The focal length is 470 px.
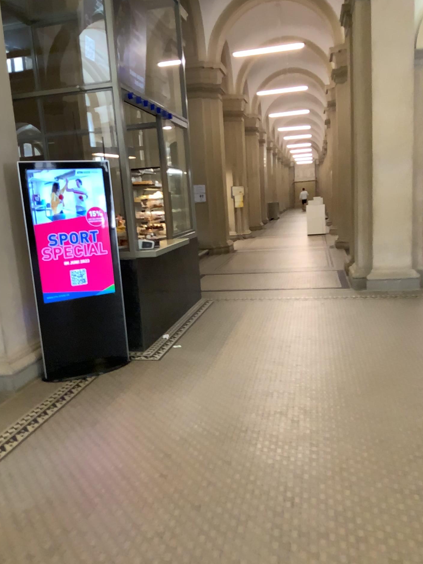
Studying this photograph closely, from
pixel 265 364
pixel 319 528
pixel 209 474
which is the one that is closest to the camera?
pixel 319 528

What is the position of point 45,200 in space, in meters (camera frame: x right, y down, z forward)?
(-1.37, -0.67, 3.92)

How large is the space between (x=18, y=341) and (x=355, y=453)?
285cm

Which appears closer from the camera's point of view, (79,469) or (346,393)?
(79,469)

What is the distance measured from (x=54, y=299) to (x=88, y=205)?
0.86 meters

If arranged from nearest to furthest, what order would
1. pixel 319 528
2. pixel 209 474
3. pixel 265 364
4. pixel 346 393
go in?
1. pixel 319 528
2. pixel 209 474
3. pixel 346 393
4. pixel 265 364

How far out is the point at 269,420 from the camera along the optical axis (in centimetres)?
307

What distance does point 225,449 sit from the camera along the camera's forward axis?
2.75m

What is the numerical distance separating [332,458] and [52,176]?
303cm

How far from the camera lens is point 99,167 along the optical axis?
13.8 ft

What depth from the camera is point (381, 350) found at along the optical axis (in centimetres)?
418

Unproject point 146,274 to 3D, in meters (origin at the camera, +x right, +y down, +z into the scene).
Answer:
(-0.65, -0.07, 4.75)

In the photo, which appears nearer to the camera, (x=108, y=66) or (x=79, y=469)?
(x=79, y=469)

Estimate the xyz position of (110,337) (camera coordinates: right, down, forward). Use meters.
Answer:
(-0.94, 0.52, 4.42)

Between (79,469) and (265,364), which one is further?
(265,364)

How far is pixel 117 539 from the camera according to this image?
2073mm

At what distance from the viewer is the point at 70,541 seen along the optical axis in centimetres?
208

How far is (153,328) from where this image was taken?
4.90m

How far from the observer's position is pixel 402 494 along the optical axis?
2248mm

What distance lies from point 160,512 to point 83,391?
1.71 meters

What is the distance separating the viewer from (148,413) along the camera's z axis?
328 cm

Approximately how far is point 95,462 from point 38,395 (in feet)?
4.14

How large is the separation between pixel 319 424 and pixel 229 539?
112 centimetres
